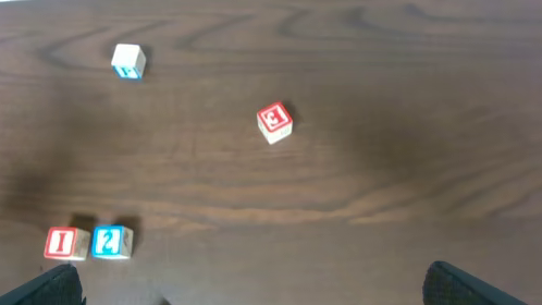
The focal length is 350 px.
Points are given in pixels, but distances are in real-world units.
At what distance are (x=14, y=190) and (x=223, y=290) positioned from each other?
27.6 cm

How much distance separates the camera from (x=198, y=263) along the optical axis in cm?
36.3

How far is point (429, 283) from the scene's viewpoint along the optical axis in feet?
0.306

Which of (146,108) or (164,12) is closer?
(146,108)

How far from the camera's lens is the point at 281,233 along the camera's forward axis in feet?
1.225

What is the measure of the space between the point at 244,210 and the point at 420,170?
0.198 m

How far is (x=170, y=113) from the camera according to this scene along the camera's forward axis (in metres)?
0.429

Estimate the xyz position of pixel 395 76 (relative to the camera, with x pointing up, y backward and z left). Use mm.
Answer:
(92, -442, -150)

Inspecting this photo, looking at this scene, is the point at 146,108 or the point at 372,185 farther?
the point at 146,108

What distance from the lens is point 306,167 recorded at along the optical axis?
400 millimetres

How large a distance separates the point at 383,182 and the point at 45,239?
14.96 inches

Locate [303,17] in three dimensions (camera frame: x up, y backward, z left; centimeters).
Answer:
(17.9, -47.9, -4.2)

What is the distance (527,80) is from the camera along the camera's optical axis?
0.436 m

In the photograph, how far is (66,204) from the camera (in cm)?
38.8

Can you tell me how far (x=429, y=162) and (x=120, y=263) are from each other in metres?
0.353

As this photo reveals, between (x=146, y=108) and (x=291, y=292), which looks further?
(x=146, y=108)

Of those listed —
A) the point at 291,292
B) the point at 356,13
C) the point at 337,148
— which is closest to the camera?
the point at 291,292

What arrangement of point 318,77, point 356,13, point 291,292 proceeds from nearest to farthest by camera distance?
1. point 291,292
2. point 318,77
3. point 356,13

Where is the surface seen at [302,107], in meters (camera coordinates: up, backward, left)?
(0.054, -0.428, -0.036)

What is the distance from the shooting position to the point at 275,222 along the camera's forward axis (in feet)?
1.239

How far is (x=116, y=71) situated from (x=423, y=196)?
390mm

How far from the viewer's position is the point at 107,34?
18.78 inches

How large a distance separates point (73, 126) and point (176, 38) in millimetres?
176
